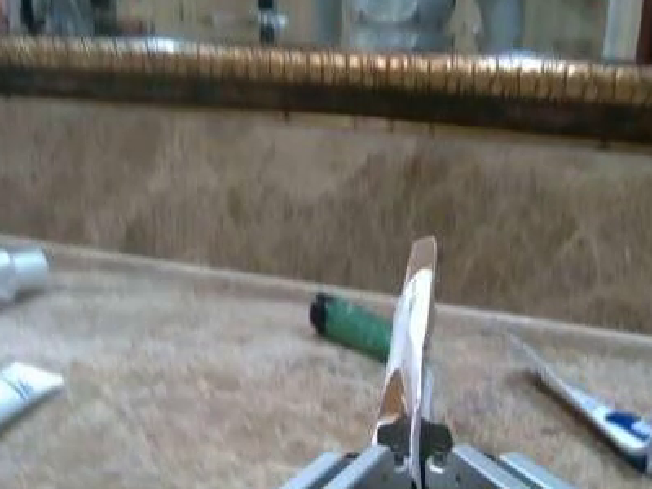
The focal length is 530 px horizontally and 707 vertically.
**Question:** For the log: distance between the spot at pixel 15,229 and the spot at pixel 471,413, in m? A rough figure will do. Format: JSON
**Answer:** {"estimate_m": 0.58}

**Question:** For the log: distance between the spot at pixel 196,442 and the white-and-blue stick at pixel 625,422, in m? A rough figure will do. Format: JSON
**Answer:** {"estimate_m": 0.26}

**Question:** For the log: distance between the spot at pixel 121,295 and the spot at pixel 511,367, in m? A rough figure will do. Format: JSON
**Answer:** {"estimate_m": 0.36}

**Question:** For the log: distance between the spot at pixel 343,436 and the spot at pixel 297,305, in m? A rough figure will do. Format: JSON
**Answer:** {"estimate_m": 0.19}

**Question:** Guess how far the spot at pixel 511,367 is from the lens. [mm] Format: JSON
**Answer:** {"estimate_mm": 406}

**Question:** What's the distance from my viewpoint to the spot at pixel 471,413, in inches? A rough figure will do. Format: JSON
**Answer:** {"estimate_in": 14}

